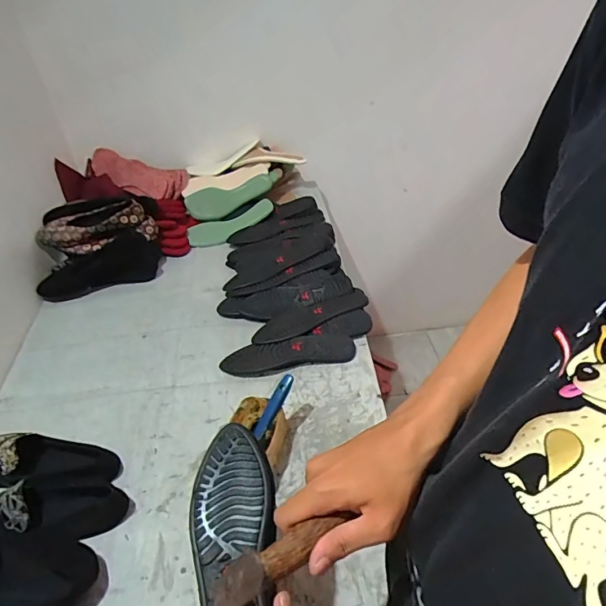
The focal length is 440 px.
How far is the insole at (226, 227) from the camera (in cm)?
113.6
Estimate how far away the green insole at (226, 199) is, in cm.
119.0
